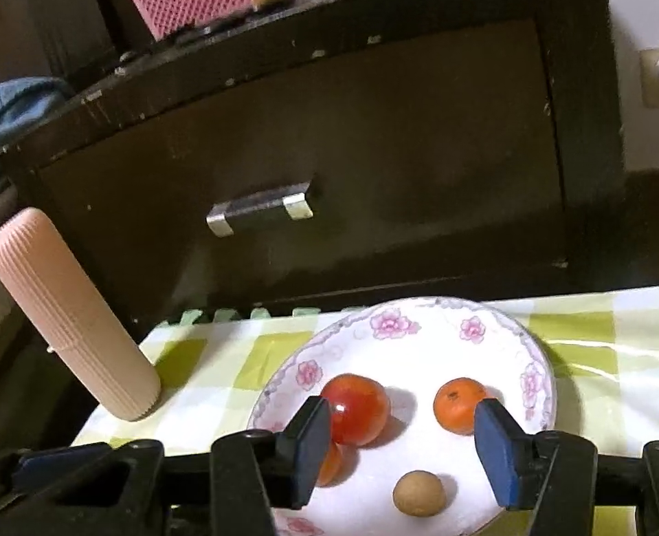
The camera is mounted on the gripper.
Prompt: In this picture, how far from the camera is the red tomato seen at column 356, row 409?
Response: Somewhere near 11.2 inches.

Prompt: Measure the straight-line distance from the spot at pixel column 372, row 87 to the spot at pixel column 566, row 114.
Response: Estimated: 5.2 inches.

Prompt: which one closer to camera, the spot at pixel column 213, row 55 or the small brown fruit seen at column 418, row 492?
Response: The small brown fruit seen at column 418, row 492 is closer.

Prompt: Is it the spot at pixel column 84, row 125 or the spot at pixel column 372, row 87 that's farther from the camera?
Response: Probably the spot at pixel column 84, row 125.

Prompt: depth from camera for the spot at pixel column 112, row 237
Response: Close to 18.9 inches.

